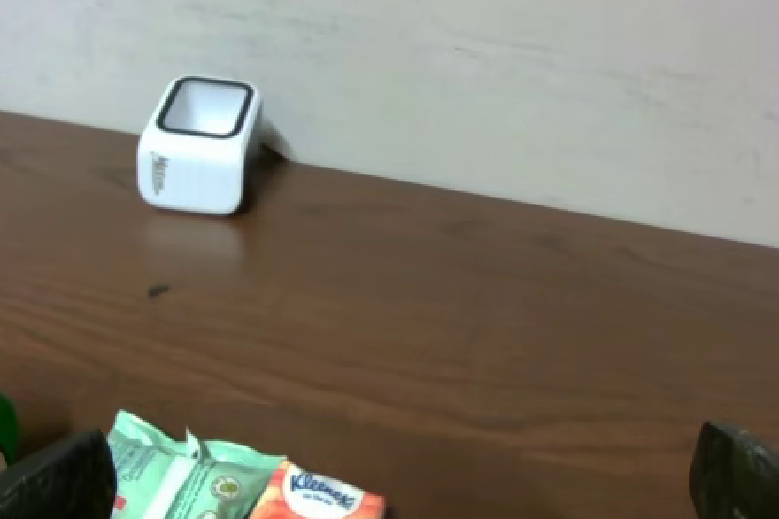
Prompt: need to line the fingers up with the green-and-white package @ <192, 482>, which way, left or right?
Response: left

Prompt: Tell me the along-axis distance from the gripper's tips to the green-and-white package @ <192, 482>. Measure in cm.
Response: 10.4 centimeters

